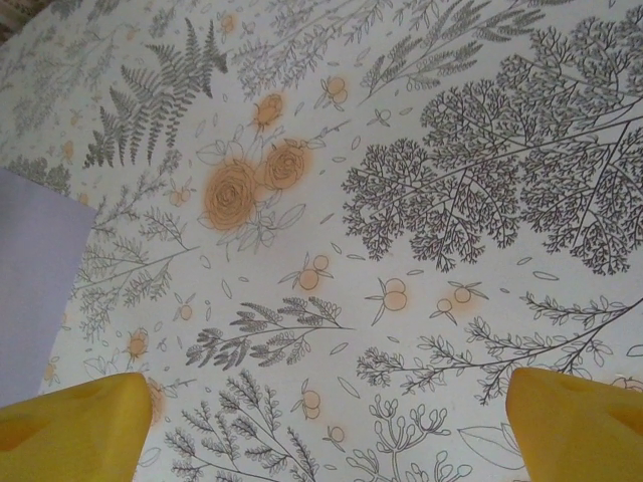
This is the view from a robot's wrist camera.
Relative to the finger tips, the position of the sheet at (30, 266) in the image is higher.
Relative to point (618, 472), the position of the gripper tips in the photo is higher.
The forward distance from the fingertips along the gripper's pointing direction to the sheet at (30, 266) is 23 cm.
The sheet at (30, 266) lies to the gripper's left.
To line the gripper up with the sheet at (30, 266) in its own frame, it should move 25 cm to the left and 9 cm down.
